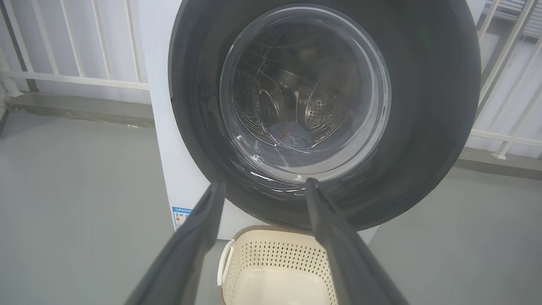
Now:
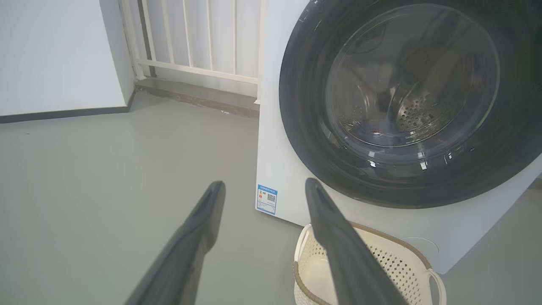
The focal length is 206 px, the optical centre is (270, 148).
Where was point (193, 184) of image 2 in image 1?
[94, 220]
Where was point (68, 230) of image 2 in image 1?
out of view
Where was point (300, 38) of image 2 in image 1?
[186, 42]
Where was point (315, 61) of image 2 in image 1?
[209, 67]
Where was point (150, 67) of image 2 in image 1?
[27, 81]
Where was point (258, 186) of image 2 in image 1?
[173, 209]
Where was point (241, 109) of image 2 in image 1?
[150, 121]
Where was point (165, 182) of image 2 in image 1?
[55, 225]
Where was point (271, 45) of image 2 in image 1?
[157, 50]
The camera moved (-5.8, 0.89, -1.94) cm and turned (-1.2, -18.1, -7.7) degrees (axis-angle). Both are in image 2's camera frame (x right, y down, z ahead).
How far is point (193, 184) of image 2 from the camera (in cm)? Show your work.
In image 1: (94, 220)
Lens distortion: too large to triangulate
Estimated depth: about 77.9 cm
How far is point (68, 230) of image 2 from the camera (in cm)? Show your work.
In image 1: out of view, so can't triangulate
Estimated depth: about 57.4 cm
